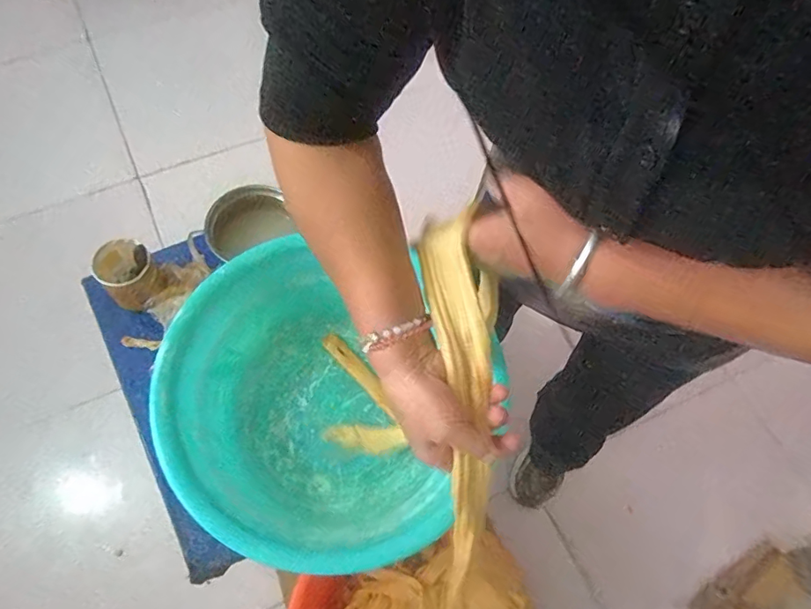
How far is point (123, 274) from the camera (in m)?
0.72
